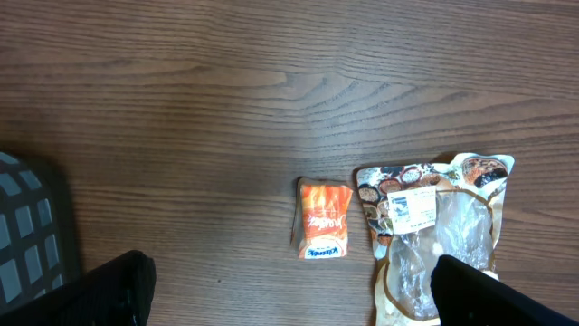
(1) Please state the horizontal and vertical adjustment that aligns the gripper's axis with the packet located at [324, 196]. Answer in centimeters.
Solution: Right 3.2 cm, down 7.7 cm.
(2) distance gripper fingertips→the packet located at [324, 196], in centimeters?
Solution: 18.5 cm.
